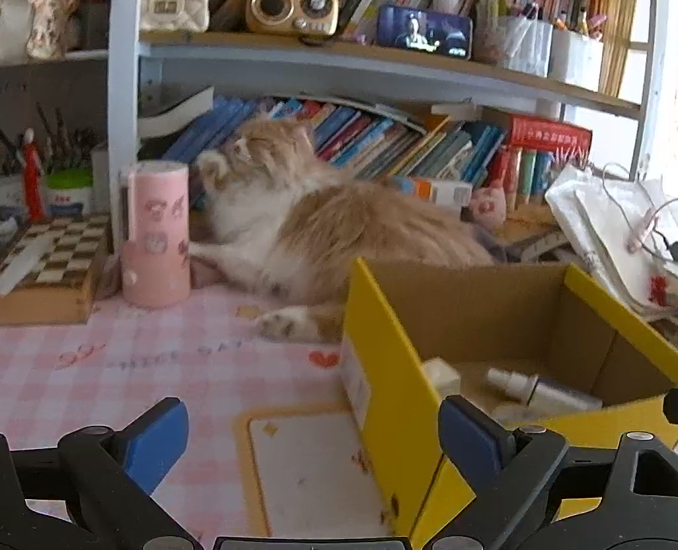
[request] Report the depth value at pixel (288,378). I need it in centimeters.
[reply] 45.8
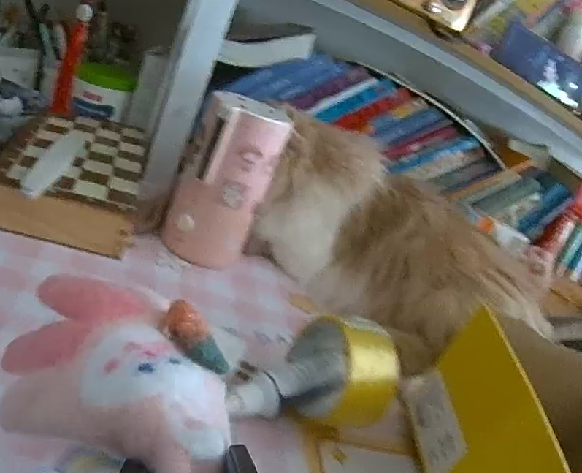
[request] Report the depth value at pixel (439,91). I need it in centimeters.
[reply] 89.6
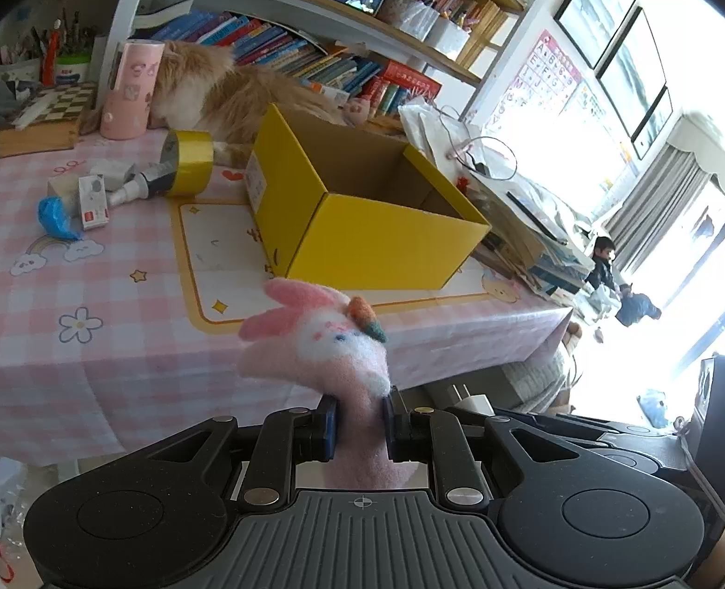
[request] Report the depth value at pixel (360,304). I need it in centimeters.
[reply] 16.8
